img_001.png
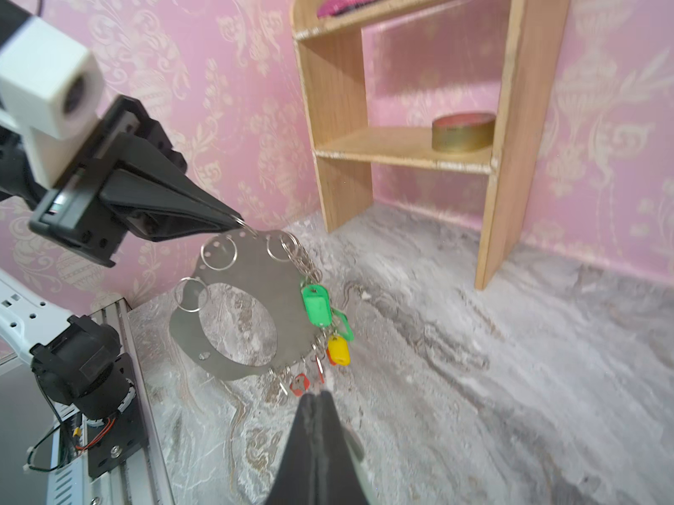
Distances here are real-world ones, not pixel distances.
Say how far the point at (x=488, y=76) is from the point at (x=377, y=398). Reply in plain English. From the point at (x=488, y=76) to the point at (x=377, y=398) it is 58.2 cm.
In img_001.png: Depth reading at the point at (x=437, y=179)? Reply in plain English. The point at (x=437, y=179) is at a depth of 74.1 cm.
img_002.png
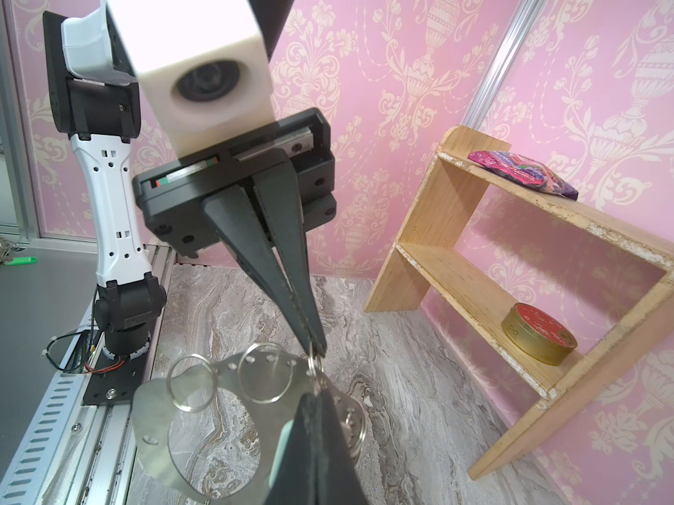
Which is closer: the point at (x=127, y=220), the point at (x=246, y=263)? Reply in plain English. Out of the point at (x=127, y=220) and the point at (x=246, y=263), closest to the camera is the point at (x=246, y=263).
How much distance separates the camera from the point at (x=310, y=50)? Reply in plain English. As far as I can tell, the point at (x=310, y=50) is 61.9 cm from the camera.
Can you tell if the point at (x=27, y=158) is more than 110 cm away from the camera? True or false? False
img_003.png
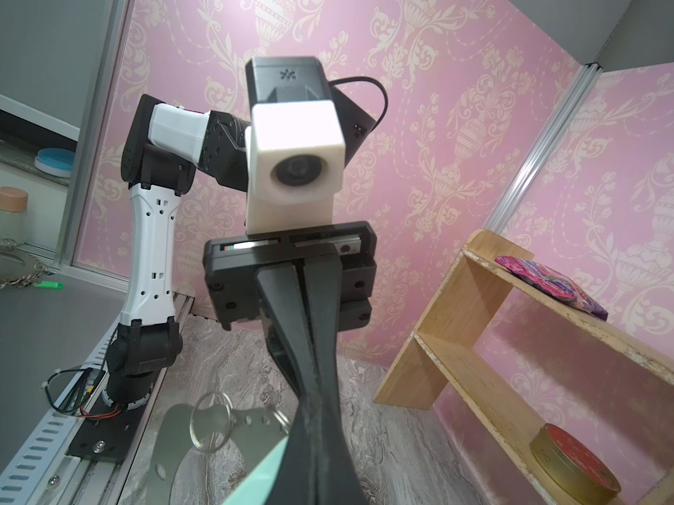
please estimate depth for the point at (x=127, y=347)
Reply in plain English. The estimated depth of the point at (x=127, y=347) from the camera is 38.1 cm.
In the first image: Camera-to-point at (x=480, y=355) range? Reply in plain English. The point at (x=480, y=355) sits 43.1 cm from the camera.
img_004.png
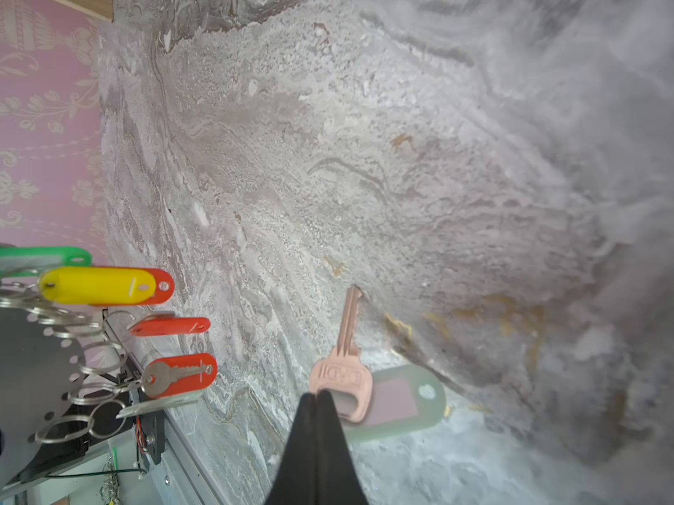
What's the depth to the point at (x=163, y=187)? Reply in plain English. The depth at the point at (x=163, y=187) is 30.3 cm.
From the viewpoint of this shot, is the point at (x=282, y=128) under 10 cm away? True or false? False
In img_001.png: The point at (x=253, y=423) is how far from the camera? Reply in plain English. The point at (x=253, y=423) is at a depth of 38.5 cm.
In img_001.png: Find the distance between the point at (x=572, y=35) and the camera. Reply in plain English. The point at (x=572, y=35) lies at roughly 46.0 cm from the camera.
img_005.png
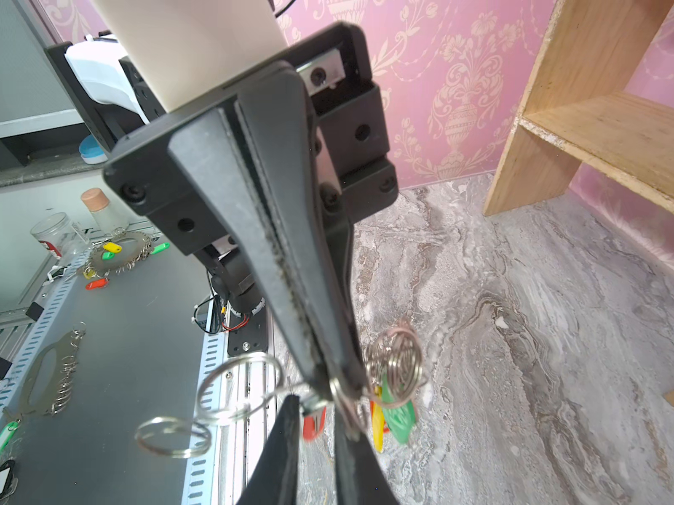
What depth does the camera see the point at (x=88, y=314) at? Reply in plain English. The point at (x=88, y=314) appears at a camera distance of 55.8 cm.
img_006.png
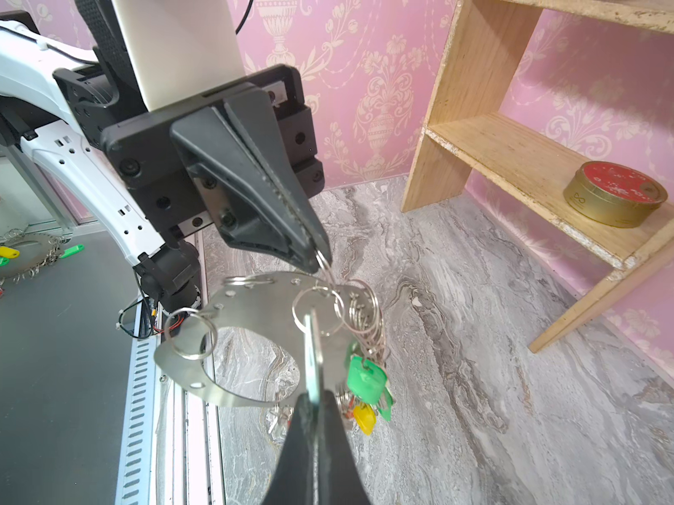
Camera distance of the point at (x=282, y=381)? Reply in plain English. The point at (x=282, y=381) sits 45.4 cm from the camera.
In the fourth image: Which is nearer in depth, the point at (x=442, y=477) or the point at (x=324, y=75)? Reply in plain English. Of the point at (x=324, y=75) and the point at (x=442, y=477), the one nearer the lens is the point at (x=442, y=477).
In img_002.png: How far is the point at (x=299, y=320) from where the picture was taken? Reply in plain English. The z-distance from the camera to the point at (x=299, y=320) is 12.3 cm.
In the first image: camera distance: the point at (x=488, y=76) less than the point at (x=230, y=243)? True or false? False
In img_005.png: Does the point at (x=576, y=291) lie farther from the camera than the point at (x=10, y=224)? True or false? False
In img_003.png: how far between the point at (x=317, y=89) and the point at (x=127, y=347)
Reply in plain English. The 3D distance between the point at (x=317, y=89) and the point at (x=127, y=347) comes to 44.1 cm.
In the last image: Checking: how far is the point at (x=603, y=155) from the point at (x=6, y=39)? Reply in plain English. The distance from the point at (x=603, y=155) to the point at (x=6, y=39) is 85.4 cm.
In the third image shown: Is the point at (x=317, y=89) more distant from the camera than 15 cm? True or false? False
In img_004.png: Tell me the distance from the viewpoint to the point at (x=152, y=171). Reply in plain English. The range from the camera to the point at (x=152, y=171) is 32.4 cm.
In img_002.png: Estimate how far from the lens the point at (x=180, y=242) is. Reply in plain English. The camera's distance to the point at (x=180, y=242) comes out to 15.2 cm.
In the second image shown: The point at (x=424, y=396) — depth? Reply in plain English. The point at (x=424, y=396) appears at a camera distance of 63.5 cm.
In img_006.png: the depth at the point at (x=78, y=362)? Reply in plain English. Relative to the camera, the point at (x=78, y=362) sits at a depth of 43.9 cm.
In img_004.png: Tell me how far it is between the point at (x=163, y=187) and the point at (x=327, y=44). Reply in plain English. A straight line from the point at (x=163, y=187) to the point at (x=327, y=44) would be 25.3 cm long.
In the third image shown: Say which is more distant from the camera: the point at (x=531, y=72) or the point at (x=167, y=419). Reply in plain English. Between the point at (x=531, y=72) and the point at (x=167, y=419), the one lying at greater depth is the point at (x=531, y=72).
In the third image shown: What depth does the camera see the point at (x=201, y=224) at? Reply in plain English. From where the picture was taken, the point at (x=201, y=224) is about 69.0 cm away.
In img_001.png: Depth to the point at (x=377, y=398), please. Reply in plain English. The point at (x=377, y=398) has a depth from the camera of 39.6 cm.
